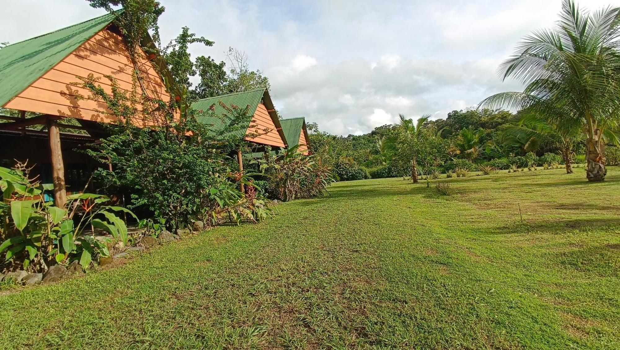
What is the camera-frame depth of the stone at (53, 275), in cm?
374.0
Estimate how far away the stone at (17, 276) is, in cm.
362.3
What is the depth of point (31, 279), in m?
3.652
